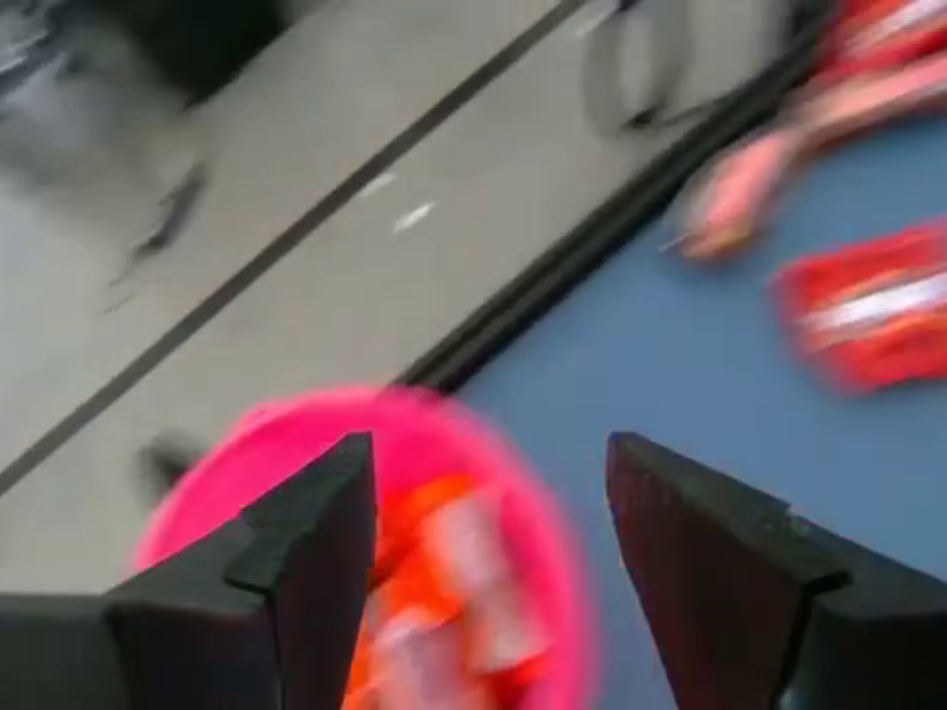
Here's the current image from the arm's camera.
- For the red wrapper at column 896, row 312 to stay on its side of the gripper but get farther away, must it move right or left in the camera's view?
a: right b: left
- a
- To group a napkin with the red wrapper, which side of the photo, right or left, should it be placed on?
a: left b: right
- b
